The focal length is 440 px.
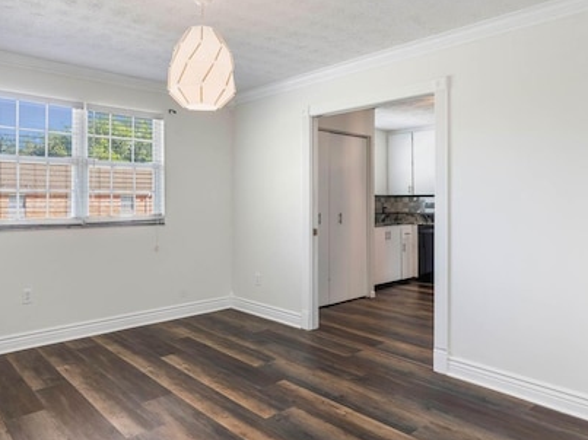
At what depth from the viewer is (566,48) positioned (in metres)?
2.81

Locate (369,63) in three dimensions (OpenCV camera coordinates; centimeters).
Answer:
(64, -135, 381)

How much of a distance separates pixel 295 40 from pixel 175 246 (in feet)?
8.34

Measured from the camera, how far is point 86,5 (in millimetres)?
2615

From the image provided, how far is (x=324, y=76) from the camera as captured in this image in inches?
164

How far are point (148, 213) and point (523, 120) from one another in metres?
3.45

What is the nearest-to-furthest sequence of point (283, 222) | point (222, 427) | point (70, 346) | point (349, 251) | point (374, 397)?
1. point (222, 427)
2. point (374, 397)
3. point (70, 346)
4. point (283, 222)
5. point (349, 251)

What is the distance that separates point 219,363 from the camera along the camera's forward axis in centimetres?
351

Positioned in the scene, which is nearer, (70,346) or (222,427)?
(222,427)

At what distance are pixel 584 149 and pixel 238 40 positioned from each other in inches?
94.7

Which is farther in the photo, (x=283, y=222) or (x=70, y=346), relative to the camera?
(x=283, y=222)

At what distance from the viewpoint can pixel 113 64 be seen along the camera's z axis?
12.6ft

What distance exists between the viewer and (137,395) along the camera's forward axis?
2.91 m

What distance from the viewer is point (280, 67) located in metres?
4.06

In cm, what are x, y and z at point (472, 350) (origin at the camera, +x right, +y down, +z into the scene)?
(124, 92, 333)

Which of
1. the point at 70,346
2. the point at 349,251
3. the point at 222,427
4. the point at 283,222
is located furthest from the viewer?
the point at 349,251

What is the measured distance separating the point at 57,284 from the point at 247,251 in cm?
202

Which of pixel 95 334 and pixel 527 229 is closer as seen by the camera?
pixel 527 229

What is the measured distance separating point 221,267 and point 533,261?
323cm

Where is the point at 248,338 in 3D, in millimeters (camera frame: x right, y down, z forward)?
(-436, 1096, 4140)

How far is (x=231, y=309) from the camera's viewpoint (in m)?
5.18

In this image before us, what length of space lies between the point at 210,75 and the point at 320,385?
2196 mm

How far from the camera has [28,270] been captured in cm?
371
